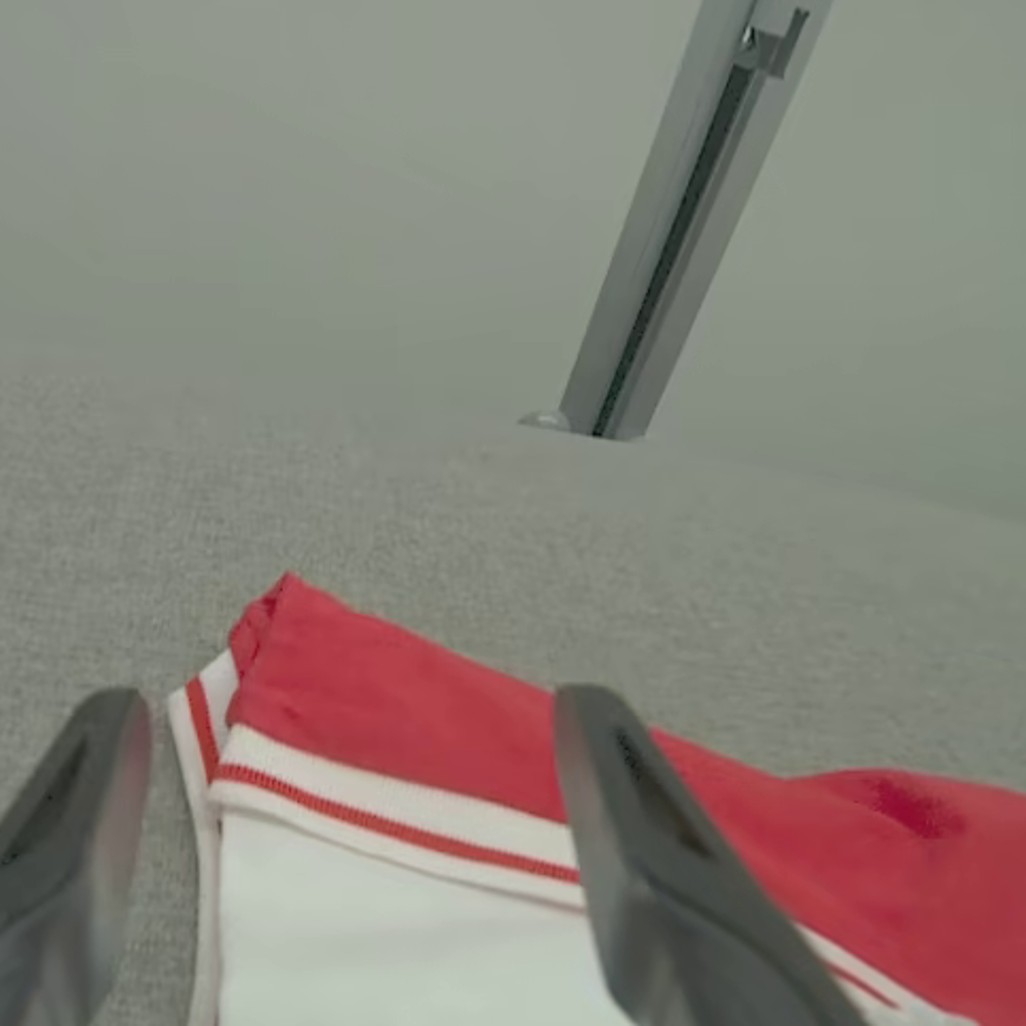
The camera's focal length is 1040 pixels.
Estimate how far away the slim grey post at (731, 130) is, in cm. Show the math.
True size: about 6.4 cm
Endpoints: (668, 104), (768, 145)
Apparent size = sqrt((768 - 668)^2 + (145 - 104)^2) = 108 px
Distance from the camera = focal length * true size / apparent size = 1040 * 6.4 / 108 = 61.6 cm
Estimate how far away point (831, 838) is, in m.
0.205
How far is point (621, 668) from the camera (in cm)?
26.7
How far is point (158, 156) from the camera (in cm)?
62.2
